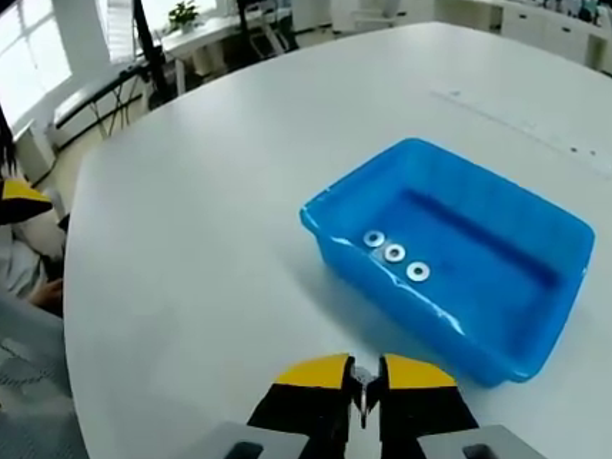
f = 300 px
Query: For this image, determine the depth of point (564, 46). Use cm. Round it. Say it as you would aloud.
Result: One hundred twenty-seven centimetres
Query: For this image, determine the depth of point (119, 325). Use cm. Round it. Say it as you would aloud.
Result: Twenty-three centimetres
Query: For this image, determine the depth of point (491, 260). Use cm. Round it. Say it as you would aloud.
Result: Nineteen centimetres
Query: For this image, determine the depth of point (306, 54). Use cm. Round it. Say it as you would aloud.
Result: Sixty-four centimetres
Query: For this image, determine the depth of point (531, 49). Use cm. Round it. Say it as you would aloud.
Result: Fifty-five centimetres
Query: For this image, determine the depth of point (371, 220). Use cm. Round it. Say it as you would aloud.
Result: Twenty-four centimetres
Query: how far point (564, 46) from point (151, 138)
Use cm. Round it. Say it as you would aloud.
Result: Two hundred fifty-four centimetres
Query: Could you work out the distance between point (531, 49) and point (119, 325)? Use cm. Round it. Say it as you would aloud.
Result: One hundred four centimetres
